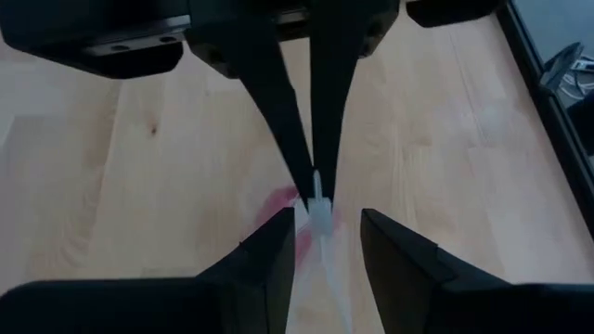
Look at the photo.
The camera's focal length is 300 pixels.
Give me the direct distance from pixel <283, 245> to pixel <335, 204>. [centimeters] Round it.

23 cm.

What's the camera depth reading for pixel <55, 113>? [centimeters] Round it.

29 cm.

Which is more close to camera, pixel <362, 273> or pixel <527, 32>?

Pixel <362, 273>.

